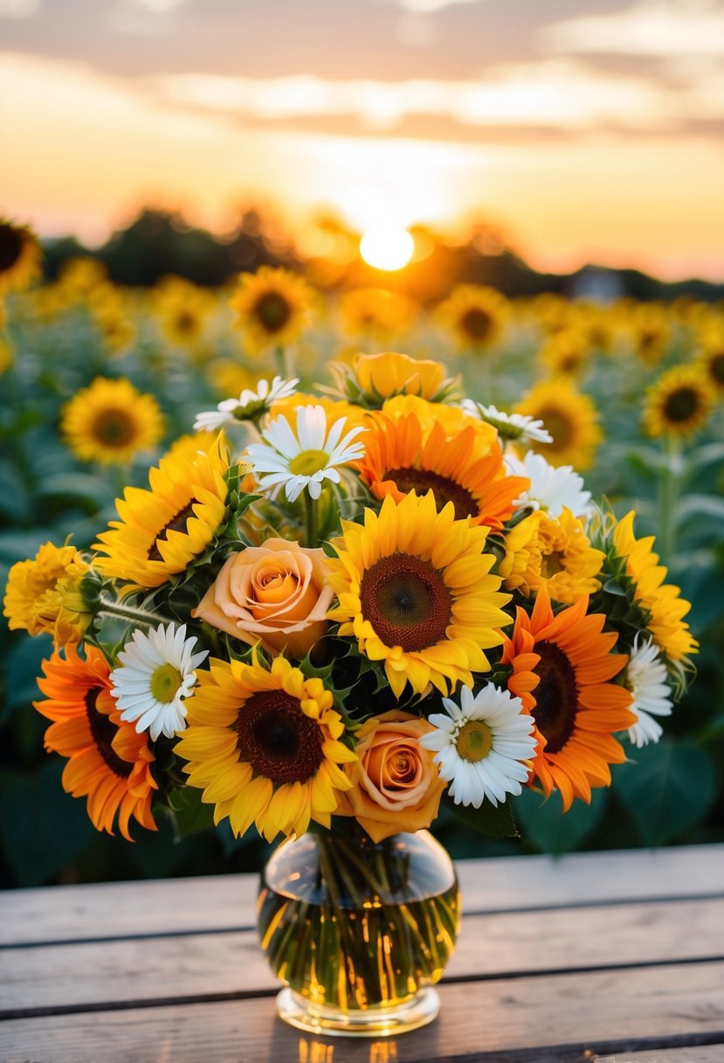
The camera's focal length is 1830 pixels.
estimated 3D distance, the peach rose at (271,596) to the white daisy at (482,746) - 0.6 ft
distance camera to the point at (643,885) - 5.6 ft
camera depth of the orange sunflower at (570,695) - 4.1 ft
range the orange sunflower at (570,695) to the round glass vase at (359,930) - 0.8 ft
the peach rose at (271,596) depth estimate - 3.9 ft
Euclidean the point at (643,885)–the point at (343,505) - 2.0 ft
estimated 3D distance, the point at (379,605) to the point at (322,701) - 0.3 ft
